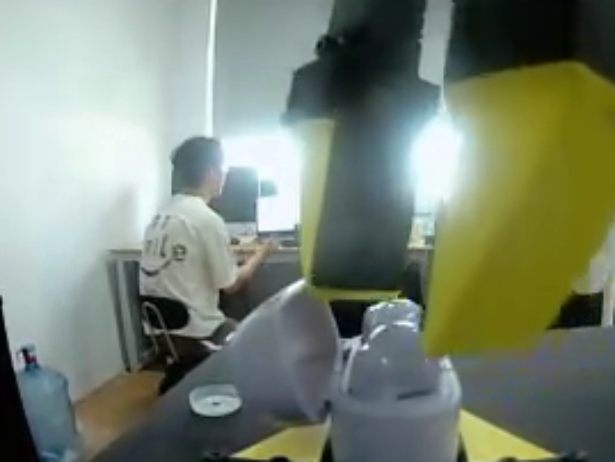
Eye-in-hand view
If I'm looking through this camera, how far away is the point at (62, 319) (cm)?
~210.1 centimeters

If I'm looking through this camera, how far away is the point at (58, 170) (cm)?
~211.4 centimeters

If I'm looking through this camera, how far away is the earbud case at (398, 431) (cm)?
~7.4 centimeters

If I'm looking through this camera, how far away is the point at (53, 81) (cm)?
~203.8 centimeters

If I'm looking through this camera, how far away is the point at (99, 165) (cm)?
~239.6 centimeters

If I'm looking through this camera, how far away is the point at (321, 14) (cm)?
~278.4 centimeters

